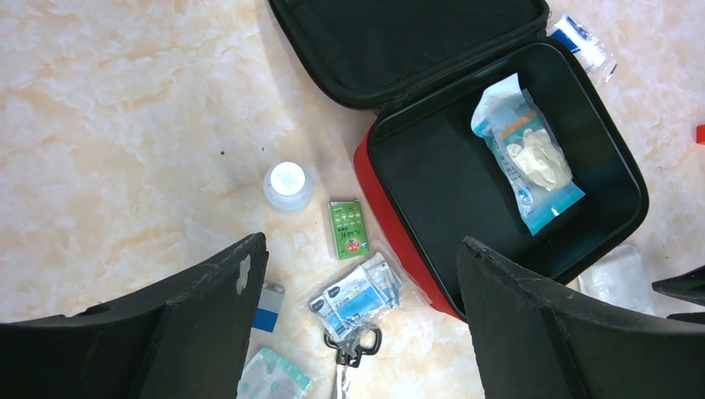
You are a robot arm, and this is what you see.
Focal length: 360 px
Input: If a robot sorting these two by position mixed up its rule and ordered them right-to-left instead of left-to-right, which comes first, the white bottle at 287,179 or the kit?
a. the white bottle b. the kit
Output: b
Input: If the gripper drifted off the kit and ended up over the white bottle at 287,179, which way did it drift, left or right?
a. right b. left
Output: b
